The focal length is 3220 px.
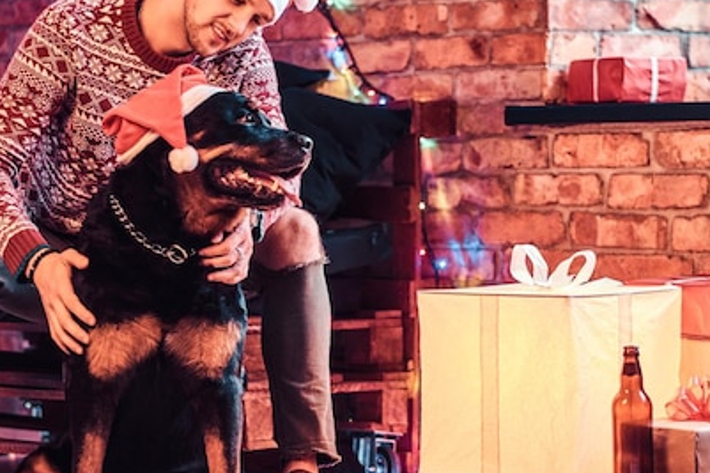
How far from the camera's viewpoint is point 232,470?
539cm

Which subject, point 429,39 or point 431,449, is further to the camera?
point 429,39

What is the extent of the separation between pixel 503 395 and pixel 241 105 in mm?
698

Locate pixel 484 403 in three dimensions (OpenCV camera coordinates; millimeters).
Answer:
(223, 287, 5561)

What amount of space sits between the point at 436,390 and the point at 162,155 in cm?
75

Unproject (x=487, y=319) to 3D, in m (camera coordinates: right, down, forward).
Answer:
(0.23, 0.14, 5.54)

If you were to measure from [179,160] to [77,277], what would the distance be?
317mm

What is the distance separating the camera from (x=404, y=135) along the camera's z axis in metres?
7.03

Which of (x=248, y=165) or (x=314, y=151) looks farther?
(x=314, y=151)

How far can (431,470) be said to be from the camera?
5707 mm

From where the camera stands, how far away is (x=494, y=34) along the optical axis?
22.6ft

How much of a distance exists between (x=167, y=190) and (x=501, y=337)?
0.66 meters

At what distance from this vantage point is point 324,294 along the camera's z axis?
5881mm

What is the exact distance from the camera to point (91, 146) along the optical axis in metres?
5.79

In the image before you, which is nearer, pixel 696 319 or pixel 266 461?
pixel 696 319

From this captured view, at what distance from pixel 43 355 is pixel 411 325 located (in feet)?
2.72

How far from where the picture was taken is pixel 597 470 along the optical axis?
5.46 m

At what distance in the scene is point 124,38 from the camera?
5768 mm

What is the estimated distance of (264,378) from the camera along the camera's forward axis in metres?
6.57

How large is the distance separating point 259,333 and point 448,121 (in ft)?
2.45

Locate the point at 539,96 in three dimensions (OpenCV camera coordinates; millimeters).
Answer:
(387, -294, 6775)
